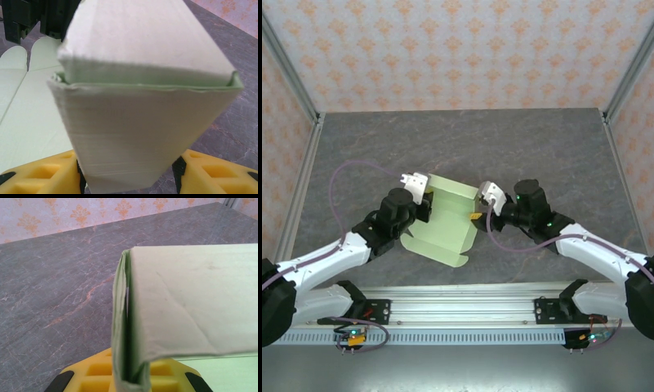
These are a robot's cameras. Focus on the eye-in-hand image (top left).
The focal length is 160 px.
> Could you tell me how far to the left or right the paper box at [149, 121] is from the fingers?
Maybe 0.6 cm to the right.
